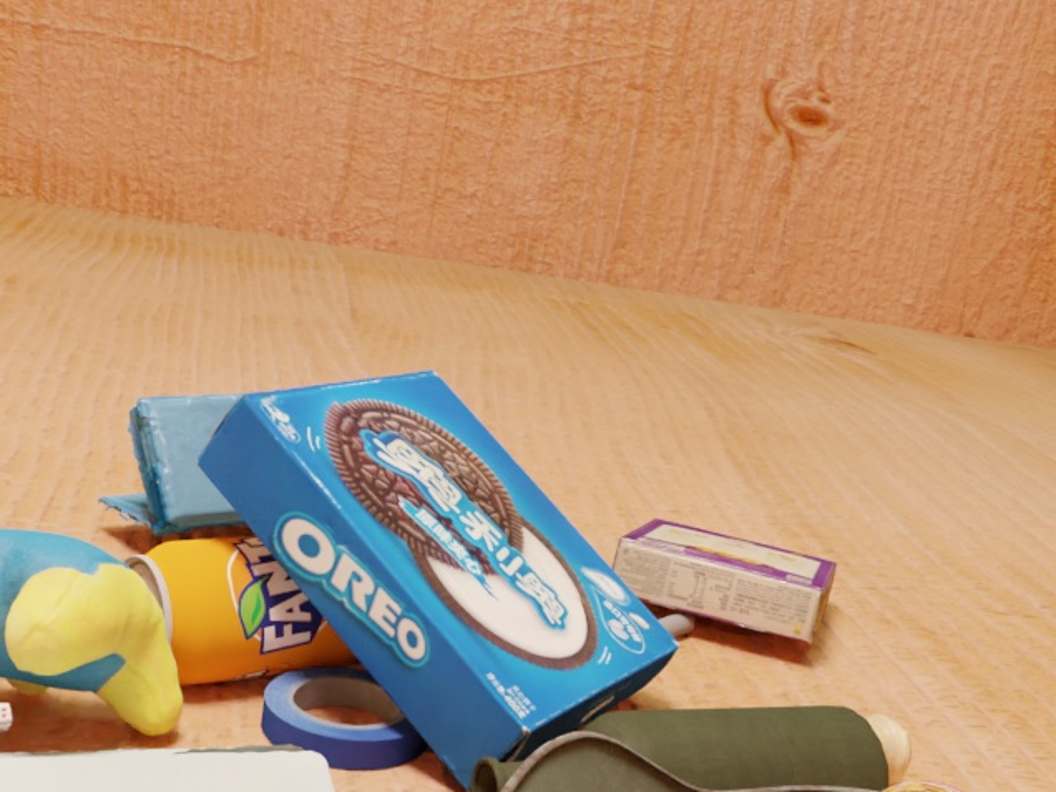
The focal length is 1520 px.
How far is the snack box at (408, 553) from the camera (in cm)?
85.6
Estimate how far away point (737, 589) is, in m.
1.07
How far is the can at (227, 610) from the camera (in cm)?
85.7
